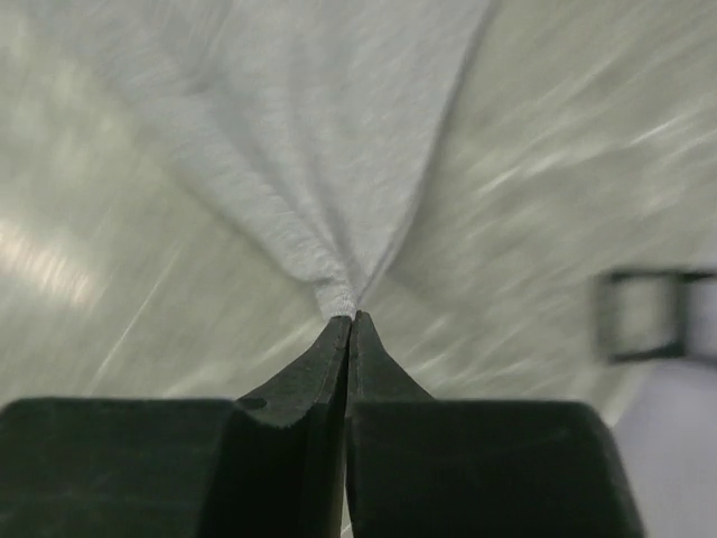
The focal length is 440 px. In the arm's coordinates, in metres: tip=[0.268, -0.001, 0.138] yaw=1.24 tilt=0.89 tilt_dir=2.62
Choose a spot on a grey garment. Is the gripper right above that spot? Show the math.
Grey garment: pixel (299, 109)
Going straight down, the gripper lands at: (312, 295)
Gap right in the picture ≈ -0.009 m
Gap up in the picture ≈ 0.113 m
Picture right, in the arm's axes = (cos(yaw), sin(yaw)) = (cos(1.24), sin(1.24)) = (0.325, 0.946)
Picture up, in the arm's axes = (-sin(yaw), cos(yaw)) = (-0.946, 0.325)
Move = gap right × picture right + gap up × picture up = -0.009 × (0.325, 0.946) + 0.113 × (-0.946, 0.325) = (-0.110, 0.028) m
Target = tip + move = (0.268, -0.001) + (-0.110, 0.028) = (0.158, 0.027) m
Distance to move = √((-0.110)² + 0.028²) = 0.114 m
Lined up (within 0.02 m)? 0.114 ≥ 0.02, so no
